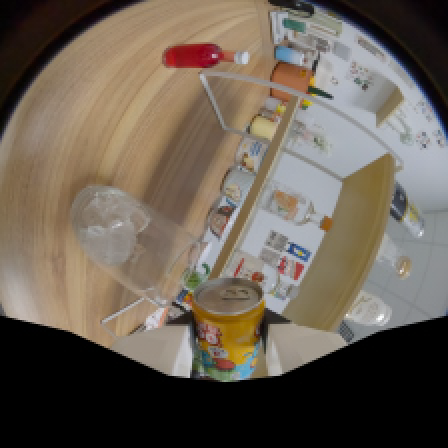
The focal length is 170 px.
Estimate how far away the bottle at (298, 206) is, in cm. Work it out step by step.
Physical span ≈ 3.0 cm
Opposite edges: (291, 221), (303, 197)
Span in the image = √((303 - 291)² + (221 - 197)²) = 27 px
Depth = focal length × physical span / span in the image = 170 × 3.0 / 27 = 18.9 cm
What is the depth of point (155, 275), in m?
0.101
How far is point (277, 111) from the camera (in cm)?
57.5
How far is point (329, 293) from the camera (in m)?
0.214
